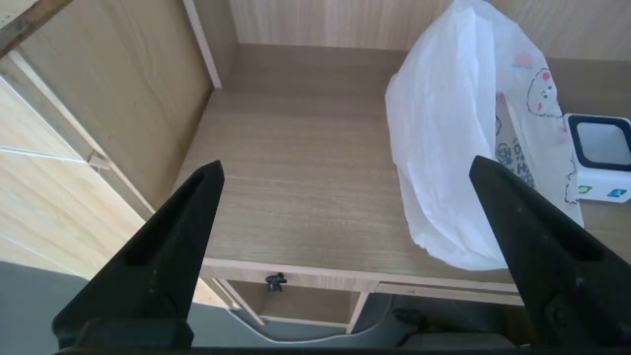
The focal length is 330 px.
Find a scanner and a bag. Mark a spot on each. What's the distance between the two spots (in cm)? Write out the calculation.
Scanner: pixel (601, 148), depth ≈ 45.0 cm
Bag: pixel (463, 148), depth ≈ 34.8 cm
Gap across the image ≈ 24.0 cm
Depth gap = 45.0 - 34.8 = 10.2 cm
Distance = sqrt(gap across the image^2 + depth gap^2) = sqrt(24.0^2 + 10.2^2) = 26.1 cm
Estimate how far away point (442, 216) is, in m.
0.383
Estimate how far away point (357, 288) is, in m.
0.539
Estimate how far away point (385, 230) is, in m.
0.447
